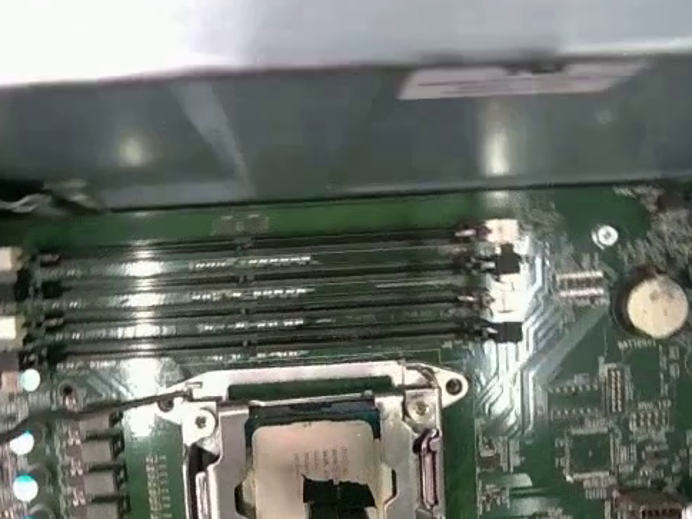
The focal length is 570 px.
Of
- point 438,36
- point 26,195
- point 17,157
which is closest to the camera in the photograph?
point 438,36

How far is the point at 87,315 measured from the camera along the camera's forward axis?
0.18 meters

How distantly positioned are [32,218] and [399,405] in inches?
5.28

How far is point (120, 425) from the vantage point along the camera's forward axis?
0.18m

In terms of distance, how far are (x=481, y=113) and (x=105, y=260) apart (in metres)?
0.13

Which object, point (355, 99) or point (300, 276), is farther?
point (300, 276)

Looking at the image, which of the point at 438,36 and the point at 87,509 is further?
the point at 87,509

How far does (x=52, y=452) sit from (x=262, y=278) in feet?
0.30

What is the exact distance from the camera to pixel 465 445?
0.19m

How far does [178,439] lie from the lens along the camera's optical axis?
0.18 metres

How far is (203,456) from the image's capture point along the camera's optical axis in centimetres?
18.1

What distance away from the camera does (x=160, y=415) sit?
181mm

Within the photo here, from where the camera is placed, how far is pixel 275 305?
7.23 inches

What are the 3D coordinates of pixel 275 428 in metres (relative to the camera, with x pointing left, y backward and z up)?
(0.023, -0.177, -0.054)

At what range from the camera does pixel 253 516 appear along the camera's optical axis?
177 mm

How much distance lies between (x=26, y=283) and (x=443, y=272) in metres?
0.13

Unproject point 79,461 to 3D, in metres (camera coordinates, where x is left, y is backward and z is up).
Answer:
(0.088, -0.178, -0.067)

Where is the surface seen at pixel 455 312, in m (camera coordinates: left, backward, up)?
(-0.035, -0.188, -0.017)

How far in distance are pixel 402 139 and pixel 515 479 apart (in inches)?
5.29

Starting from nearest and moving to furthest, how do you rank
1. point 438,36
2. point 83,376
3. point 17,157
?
1. point 438,36
2. point 17,157
3. point 83,376

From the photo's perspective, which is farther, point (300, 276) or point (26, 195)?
point (300, 276)

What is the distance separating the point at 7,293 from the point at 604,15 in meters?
0.16

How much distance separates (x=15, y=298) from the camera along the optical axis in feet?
0.53
